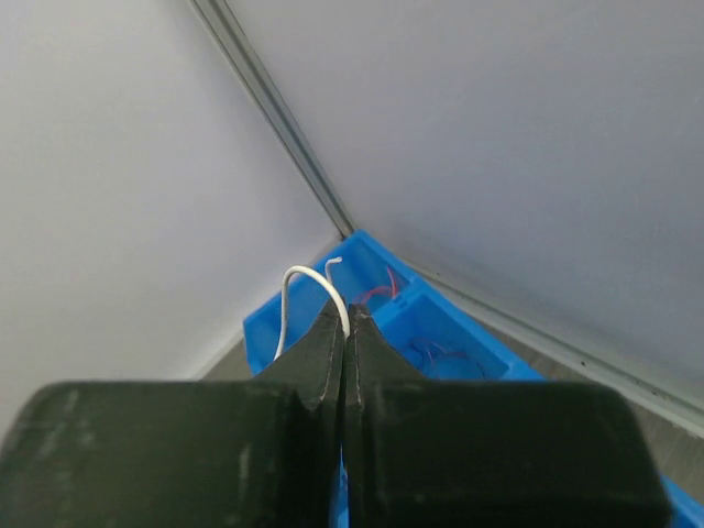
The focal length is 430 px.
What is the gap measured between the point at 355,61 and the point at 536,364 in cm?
38.3

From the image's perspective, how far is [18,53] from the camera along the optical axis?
46.8cm

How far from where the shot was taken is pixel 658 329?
40.1cm

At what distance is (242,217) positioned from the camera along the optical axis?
0.691 metres

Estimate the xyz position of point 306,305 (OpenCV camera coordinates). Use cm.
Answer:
(-6.5, 5.8, 59.6)

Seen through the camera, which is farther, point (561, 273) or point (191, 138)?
point (191, 138)

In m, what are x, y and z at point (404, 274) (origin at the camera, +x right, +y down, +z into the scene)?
(0.058, 0.013, 0.497)

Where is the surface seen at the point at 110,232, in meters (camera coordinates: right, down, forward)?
(-0.331, -0.042, 0.582)

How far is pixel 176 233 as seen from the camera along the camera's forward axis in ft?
2.087

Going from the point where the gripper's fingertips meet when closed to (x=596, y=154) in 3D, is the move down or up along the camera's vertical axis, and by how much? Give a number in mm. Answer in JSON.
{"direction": "up", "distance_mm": 98}

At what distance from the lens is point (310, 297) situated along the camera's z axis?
59.4 cm

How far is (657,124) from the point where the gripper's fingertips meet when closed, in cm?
24.8

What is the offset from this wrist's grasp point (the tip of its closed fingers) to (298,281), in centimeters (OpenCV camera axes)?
(-7.1, 0.6, 42.9)

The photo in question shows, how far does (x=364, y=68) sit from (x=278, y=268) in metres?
0.414

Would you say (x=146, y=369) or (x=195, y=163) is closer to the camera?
(x=195, y=163)

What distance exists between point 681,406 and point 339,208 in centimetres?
54.9

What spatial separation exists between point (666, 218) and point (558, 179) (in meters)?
0.083

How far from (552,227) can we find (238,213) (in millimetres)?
468

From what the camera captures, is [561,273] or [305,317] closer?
[561,273]

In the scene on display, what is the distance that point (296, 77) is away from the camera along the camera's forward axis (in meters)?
0.557

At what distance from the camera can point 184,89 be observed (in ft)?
1.900

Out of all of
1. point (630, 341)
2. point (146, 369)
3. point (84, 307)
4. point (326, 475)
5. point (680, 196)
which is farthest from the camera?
point (146, 369)

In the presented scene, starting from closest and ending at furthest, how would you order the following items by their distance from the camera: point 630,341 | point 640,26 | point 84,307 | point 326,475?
1. point 326,475
2. point 640,26
3. point 630,341
4. point 84,307

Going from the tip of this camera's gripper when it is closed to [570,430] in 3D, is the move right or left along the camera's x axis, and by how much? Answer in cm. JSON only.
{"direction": "right", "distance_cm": 1.9}

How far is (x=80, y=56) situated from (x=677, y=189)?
0.611m

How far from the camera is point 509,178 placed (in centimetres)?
40.1

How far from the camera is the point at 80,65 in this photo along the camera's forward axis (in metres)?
0.504
